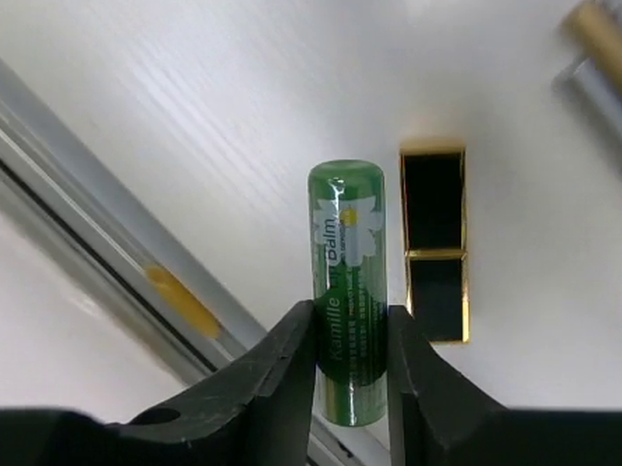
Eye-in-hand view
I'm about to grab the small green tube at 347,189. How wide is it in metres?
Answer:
That'd be about 0.018 m.
